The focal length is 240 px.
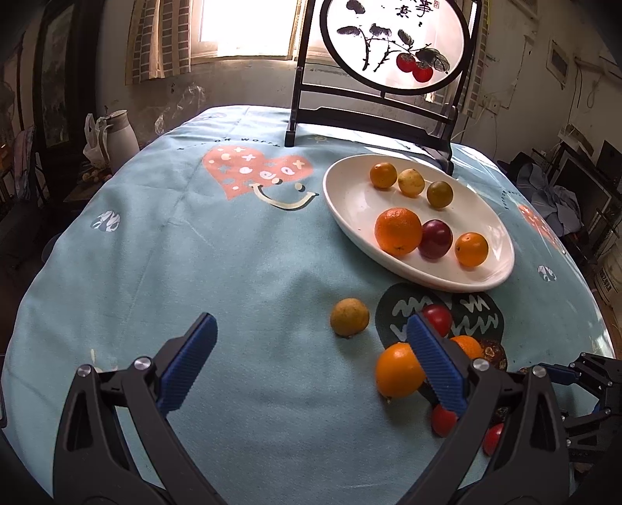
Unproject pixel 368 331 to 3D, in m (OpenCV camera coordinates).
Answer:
(0.043, 0.065, 0.169)

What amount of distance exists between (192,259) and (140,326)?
7.3 centimetres

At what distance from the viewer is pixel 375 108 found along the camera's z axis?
0.959 m

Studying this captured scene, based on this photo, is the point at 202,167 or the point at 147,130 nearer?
the point at 202,167

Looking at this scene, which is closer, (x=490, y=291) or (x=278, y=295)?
(x=278, y=295)

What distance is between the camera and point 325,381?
13.8 cm

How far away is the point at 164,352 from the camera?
2.84 inches

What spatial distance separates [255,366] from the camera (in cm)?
13.8

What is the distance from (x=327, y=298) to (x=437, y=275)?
0.114 m

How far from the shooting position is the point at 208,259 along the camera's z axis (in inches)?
7.44

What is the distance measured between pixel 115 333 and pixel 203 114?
57.2 cm

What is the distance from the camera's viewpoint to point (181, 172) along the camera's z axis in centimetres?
26.5

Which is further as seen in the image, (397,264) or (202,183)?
(202,183)

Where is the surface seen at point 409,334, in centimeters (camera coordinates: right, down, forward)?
(5.0, 4.4, 10.7)

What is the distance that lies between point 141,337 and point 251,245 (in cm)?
12.4

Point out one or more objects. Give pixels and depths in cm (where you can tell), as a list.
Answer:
- yellow-green fruit (348, 317): 15.5 cm
- round painted screen (393, 42)
- white jug (116, 138)

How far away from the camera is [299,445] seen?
0.344 feet

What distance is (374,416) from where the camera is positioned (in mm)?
122
